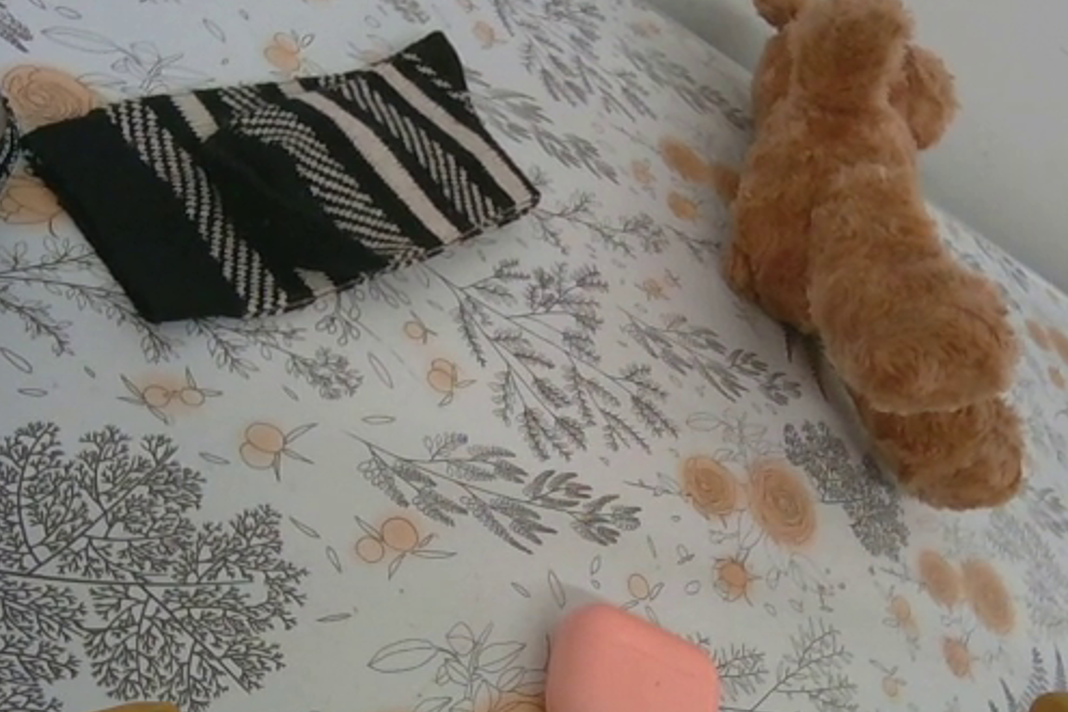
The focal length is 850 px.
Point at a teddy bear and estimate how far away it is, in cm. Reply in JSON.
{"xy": [868, 253], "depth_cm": 34.4}
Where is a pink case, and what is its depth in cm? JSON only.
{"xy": [635, 691], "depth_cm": 25.4}
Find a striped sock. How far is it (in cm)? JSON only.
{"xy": [272, 167], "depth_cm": 27.4}
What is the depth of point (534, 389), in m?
0.316
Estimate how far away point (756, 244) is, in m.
0.401
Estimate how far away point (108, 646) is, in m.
0.198
